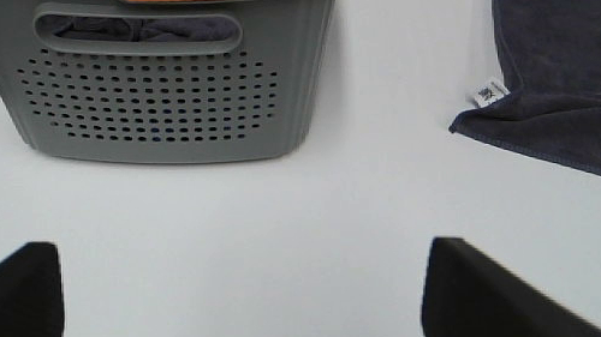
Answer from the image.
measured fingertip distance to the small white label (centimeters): 43.5
